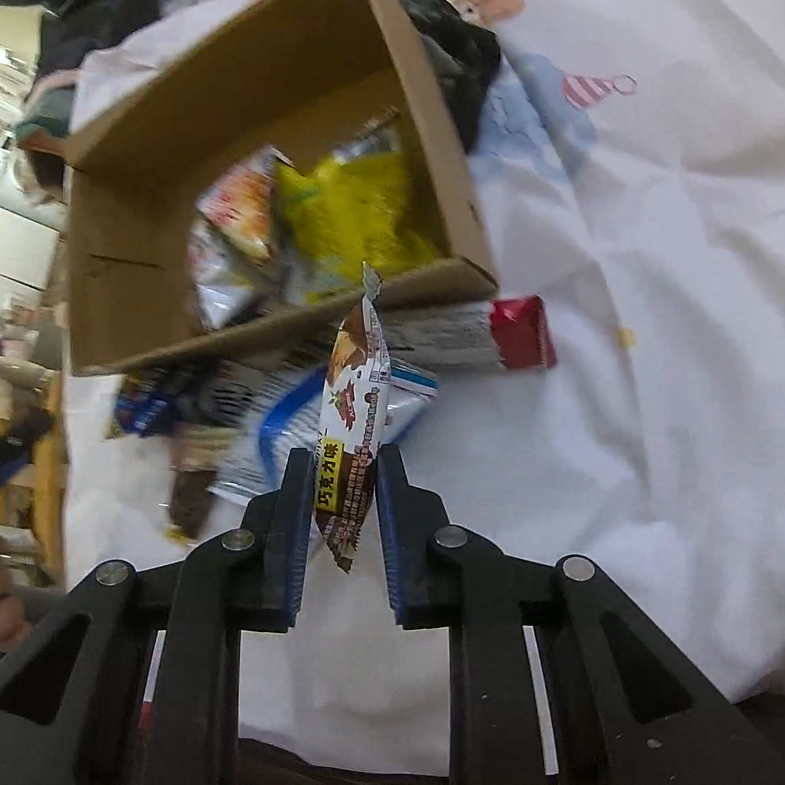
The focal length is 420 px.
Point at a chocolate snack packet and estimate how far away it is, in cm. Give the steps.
Position in the image: (353, 438)
Edges: (320, 413), (387, 420)
Size in pixels = √((387 − 320)² + (420 − 413)²) = 67 px
Actual size ≈ 1.9 cm
Distance from the camera = focal length × actual size / size in pixels = 420 × 1.9 / 67 = 11.9 cm
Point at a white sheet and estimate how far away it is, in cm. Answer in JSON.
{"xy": [701, 281], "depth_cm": 14.6}
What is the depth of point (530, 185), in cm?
21.8
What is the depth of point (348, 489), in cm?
11.4
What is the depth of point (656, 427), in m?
0.149
